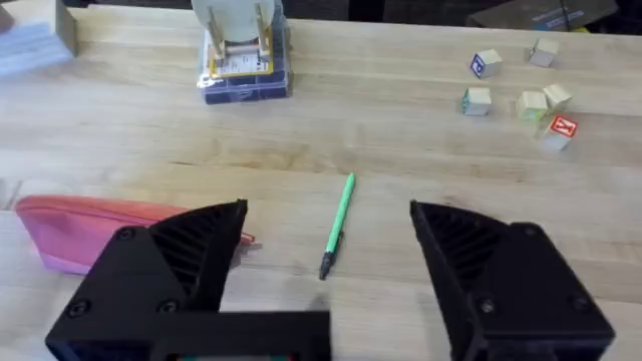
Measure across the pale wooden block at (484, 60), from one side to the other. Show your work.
Actual span ≈ 3.9 cm
Edges: (482, 51), (489, 75)
Span in pixels = sqrt((489 - 482)^2 + (75 - 51)^2) = 25 px
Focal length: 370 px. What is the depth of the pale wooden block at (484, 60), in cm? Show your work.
Distance from the camera = focal length * actual span / span in pixels = 370 * 3.9 / 25 = 57.7 cm
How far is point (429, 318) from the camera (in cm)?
40.8
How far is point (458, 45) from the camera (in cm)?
62.2
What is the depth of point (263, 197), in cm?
48.6
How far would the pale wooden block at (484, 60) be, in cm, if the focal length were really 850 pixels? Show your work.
Distance from the camera = focal length * actual span / span in pixels = 850 * 3.9 / 25 = 132.6 cm
